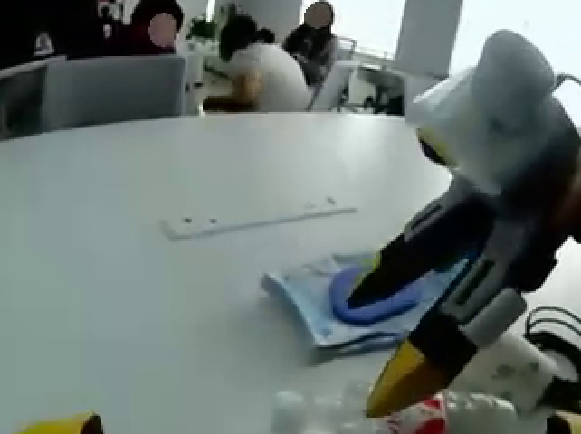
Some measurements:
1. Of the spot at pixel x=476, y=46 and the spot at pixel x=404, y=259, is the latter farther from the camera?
Nope.
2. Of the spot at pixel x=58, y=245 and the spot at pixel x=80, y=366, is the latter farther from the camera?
Nope.
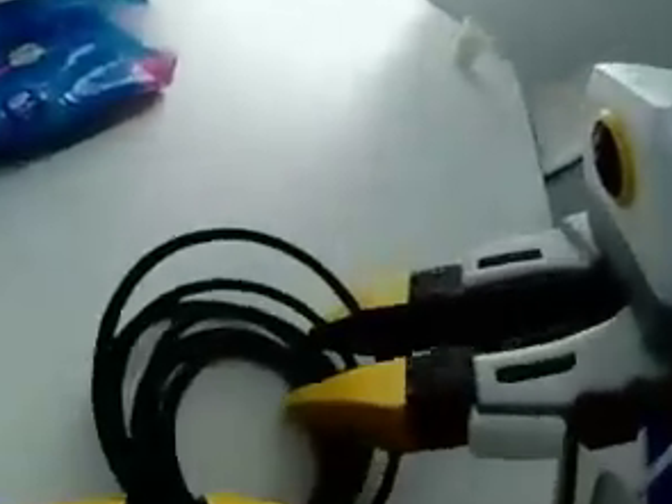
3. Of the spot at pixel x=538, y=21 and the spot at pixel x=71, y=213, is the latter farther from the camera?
Nope.
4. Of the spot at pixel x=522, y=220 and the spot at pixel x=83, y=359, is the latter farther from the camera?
Nope.
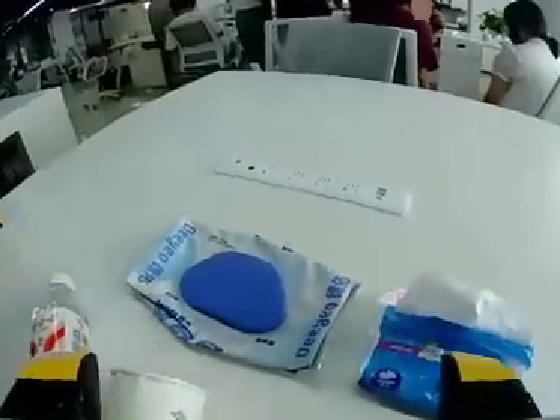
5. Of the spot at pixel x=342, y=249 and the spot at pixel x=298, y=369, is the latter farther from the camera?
Nope.
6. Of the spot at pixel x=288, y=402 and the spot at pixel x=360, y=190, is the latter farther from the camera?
Yep.
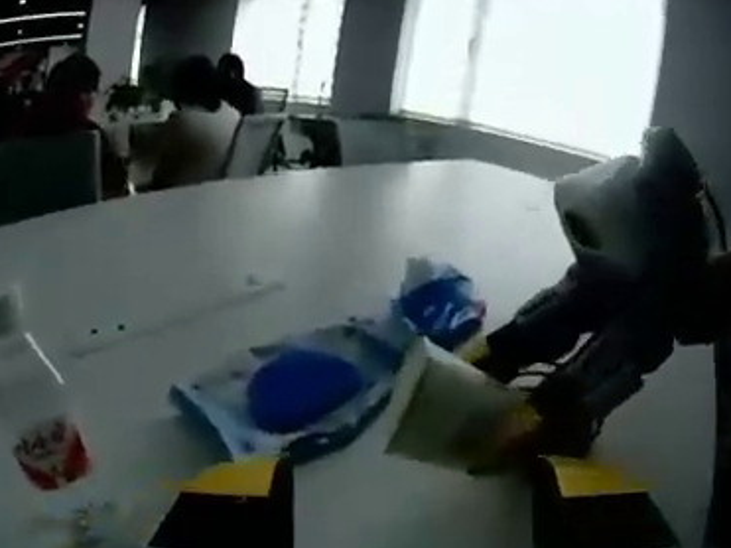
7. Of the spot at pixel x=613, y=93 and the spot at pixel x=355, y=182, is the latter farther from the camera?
Nope.
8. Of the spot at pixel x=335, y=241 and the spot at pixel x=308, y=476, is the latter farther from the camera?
Nope.
